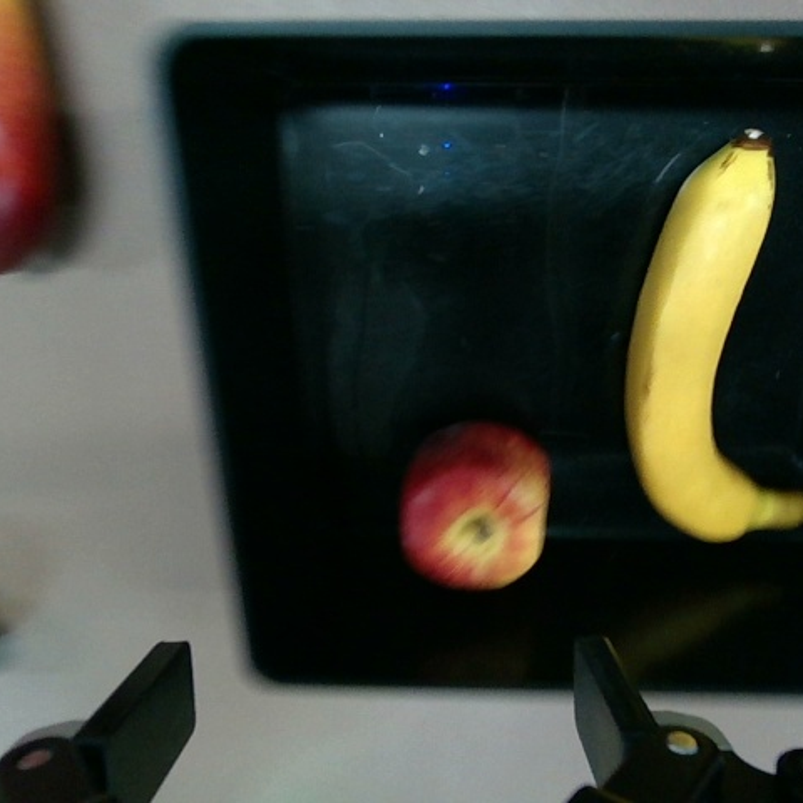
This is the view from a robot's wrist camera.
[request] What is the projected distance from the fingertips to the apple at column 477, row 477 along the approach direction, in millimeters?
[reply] 113 millimeters
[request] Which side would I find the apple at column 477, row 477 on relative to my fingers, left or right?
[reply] right
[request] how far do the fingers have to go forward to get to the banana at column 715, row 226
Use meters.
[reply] 0.099 meters
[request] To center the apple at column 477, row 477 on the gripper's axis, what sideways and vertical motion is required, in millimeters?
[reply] 31 millimeters right / 23 millimeters up
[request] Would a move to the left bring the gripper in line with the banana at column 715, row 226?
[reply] no
